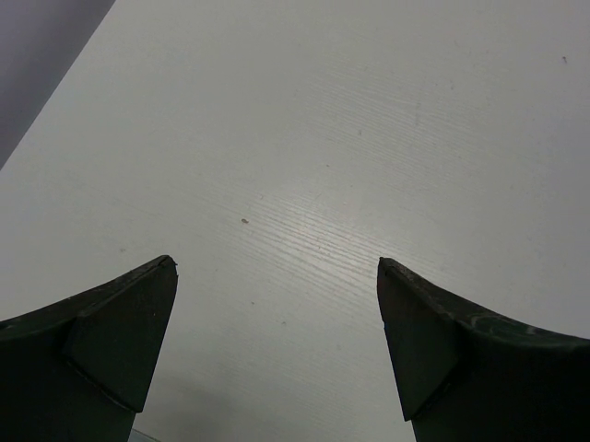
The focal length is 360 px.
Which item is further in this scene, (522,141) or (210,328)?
(522,141)

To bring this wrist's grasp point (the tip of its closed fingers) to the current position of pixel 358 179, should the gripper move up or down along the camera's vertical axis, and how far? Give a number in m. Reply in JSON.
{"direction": "up", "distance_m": 0.063}

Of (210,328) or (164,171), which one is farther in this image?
(164,171)

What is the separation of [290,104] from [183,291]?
8.79 inches

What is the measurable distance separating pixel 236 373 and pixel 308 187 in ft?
0.620

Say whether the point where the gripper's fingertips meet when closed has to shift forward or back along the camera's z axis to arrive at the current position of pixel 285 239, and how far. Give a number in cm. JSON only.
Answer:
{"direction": "forward", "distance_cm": 20.4}

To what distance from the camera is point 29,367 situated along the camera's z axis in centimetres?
6.8

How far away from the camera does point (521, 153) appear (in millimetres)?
380

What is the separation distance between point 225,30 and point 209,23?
2.1 centimetres

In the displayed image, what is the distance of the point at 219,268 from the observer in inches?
13.61

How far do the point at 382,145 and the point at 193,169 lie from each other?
19.8cm

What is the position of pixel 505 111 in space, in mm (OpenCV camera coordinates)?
(238, -123, 392)

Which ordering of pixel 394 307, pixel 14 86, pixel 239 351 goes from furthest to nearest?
pixel 14 86 > pixel 239 351 > pixel 394 307

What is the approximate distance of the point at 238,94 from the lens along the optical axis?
39.2cm

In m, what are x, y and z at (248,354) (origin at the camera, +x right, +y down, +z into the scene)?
(-0.036, 0.117, 0.327)

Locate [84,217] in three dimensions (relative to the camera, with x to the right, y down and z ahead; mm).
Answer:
(-202, -7, 357)

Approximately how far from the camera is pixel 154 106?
0.388m

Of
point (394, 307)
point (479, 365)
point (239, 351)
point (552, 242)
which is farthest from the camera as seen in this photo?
point (552, 242)

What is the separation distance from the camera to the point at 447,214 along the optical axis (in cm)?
36.2

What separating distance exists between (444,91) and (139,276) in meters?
0.393

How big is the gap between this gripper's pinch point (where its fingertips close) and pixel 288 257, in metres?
0.200

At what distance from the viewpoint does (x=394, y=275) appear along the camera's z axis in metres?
0.124

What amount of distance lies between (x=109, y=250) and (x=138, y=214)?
0.145 ft

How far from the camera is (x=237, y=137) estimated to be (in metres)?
0.380

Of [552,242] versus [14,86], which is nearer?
[552,242]

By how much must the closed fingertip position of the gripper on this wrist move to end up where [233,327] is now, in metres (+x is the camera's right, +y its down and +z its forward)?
(-0.045, 0.078, 0.183)

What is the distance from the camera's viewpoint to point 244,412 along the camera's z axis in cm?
31.5
